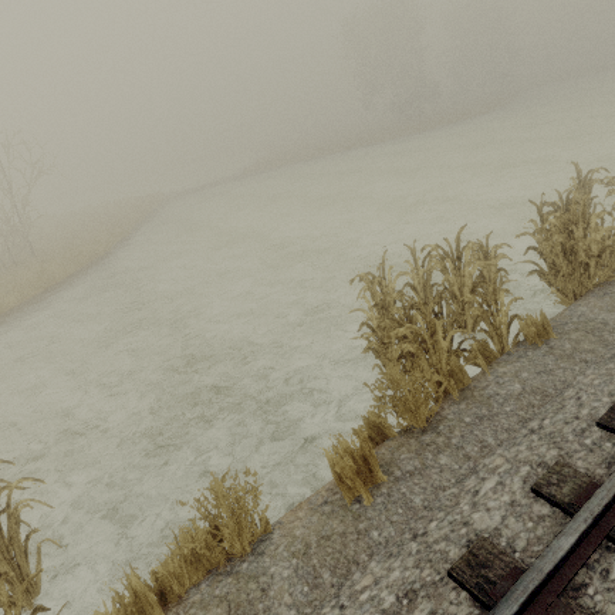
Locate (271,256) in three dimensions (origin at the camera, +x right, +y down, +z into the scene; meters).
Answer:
(-1.20, -1.78, 15.08)

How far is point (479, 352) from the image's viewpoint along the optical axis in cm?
637

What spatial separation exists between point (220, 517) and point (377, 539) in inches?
55.5

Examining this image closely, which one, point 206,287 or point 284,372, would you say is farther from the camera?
point 206,287

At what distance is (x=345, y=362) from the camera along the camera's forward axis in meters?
8.09

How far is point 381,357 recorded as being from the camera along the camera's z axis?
6749mm

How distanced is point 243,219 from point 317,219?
520 cm

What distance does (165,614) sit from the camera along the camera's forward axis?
13.0 feet

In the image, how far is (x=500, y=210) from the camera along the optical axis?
1381 cm

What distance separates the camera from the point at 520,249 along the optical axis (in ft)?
35.4

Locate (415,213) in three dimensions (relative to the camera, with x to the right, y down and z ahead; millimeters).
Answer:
(3766, -3356, 15818)

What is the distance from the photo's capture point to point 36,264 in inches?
799

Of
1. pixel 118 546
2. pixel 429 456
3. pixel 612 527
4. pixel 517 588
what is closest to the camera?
pixel 517 588

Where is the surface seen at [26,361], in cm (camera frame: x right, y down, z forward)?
(-714, 131, 1147)

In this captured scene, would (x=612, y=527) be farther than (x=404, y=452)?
No

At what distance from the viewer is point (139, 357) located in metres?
10.2

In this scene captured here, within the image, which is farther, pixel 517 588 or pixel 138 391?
pixel 138 391

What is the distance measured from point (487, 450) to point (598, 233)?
13.7ft

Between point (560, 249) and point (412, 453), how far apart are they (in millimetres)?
4209

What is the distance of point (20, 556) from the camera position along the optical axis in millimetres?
4829

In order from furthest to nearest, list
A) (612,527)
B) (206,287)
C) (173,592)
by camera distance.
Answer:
(206,287)
(173,592)
(612,527)

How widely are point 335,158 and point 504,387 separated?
33.3 metres
